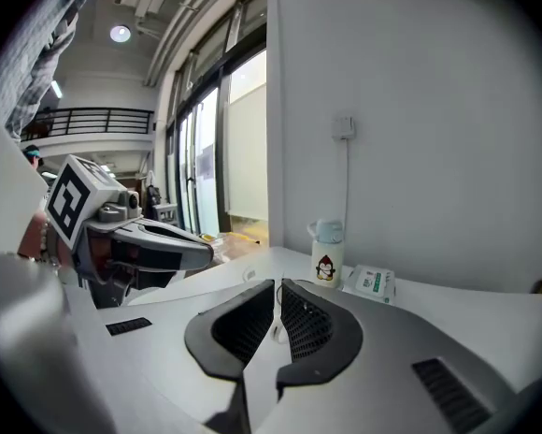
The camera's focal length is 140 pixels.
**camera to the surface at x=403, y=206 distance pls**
It's 359 mm away.

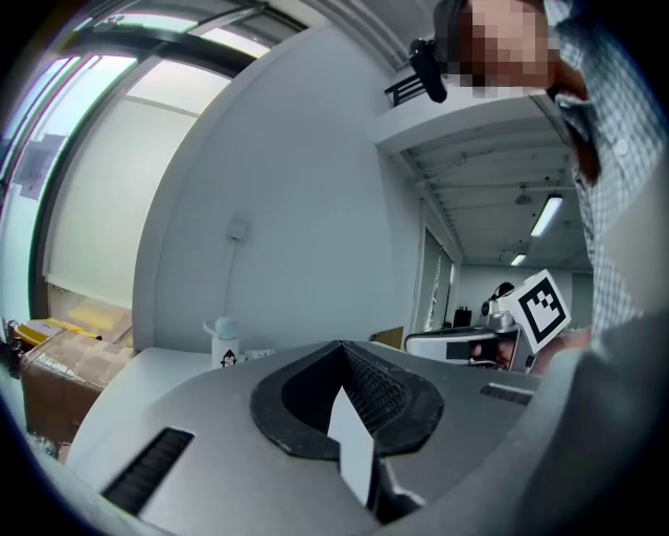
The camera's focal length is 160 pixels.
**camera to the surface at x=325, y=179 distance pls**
It's 868 mm away.

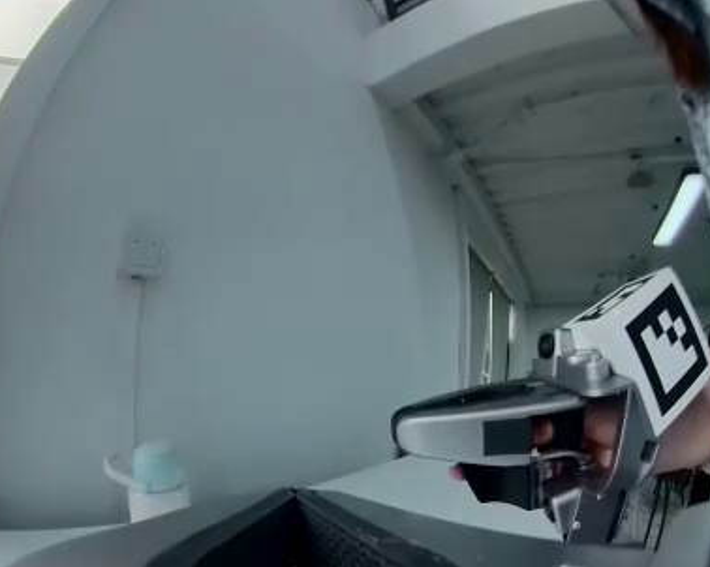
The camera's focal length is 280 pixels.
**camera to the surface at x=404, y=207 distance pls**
It's 1412 mm away.

